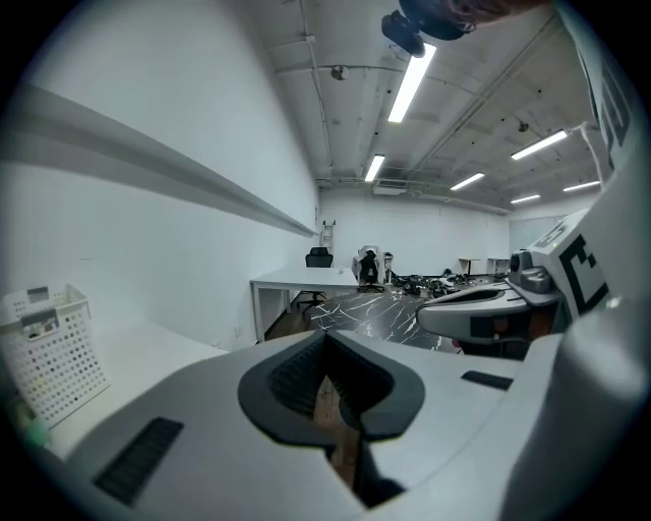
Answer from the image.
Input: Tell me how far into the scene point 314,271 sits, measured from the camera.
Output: 196 centimeters
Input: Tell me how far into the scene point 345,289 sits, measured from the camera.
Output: 128 centimeters
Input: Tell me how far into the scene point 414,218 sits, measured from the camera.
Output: 470 centimeters
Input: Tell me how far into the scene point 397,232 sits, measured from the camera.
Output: 478 centimeters
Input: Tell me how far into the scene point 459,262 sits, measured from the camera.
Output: 449 centimeters
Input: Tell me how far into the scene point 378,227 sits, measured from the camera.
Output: 485 centimeters
